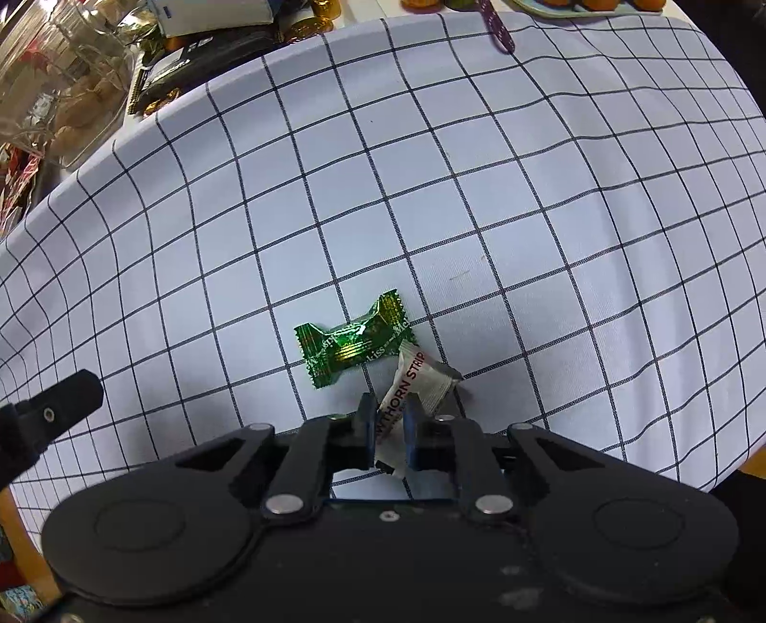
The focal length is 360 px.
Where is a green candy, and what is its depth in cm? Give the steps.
Location: (376, 334)
Endpoints: (304, 359), (407, 319)
Size in the image = sqrt((407 - 304)**2 + (359 - 319)**2) = 110 px
True size ~ 5.6 cm
Depth = focal length * true size / size in the image = 360 * 5.6 / 110 = 18.3 cm
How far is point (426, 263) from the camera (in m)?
0.185
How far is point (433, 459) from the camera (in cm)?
9.0
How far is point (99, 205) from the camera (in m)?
0.192
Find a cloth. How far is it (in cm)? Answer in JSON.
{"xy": [559, 206], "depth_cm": 17.9}
